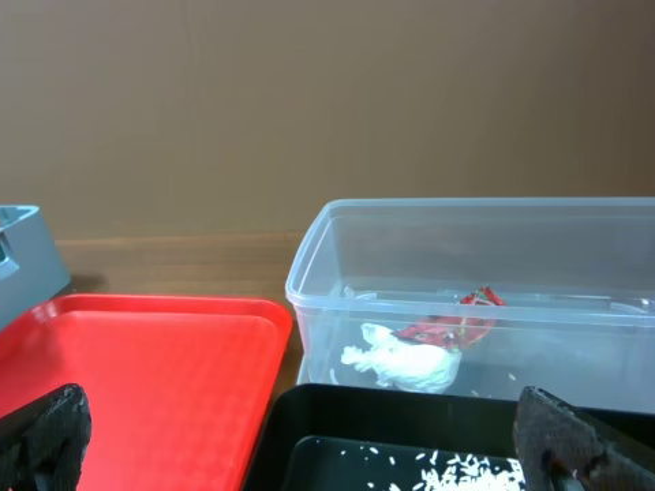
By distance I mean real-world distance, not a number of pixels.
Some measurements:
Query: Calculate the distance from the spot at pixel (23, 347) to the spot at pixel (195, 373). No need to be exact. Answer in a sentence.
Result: The straight-line distance between the spot at pixel (23, 347) and the spot at pixel (195, 373) is 195 mm.
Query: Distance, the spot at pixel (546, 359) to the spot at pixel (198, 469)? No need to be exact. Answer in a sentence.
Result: The vector from the spot at pixel (546, 359) to the spot at pixel (198, 469) has a length of 235 mm.
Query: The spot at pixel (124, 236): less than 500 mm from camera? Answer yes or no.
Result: no
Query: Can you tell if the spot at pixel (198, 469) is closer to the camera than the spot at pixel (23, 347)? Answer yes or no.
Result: yes
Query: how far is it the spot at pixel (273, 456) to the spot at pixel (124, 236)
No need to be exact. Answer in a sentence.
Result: From the spot at pixel (273, 456) to the spot at pixel (124, 236) it is 496 mm.
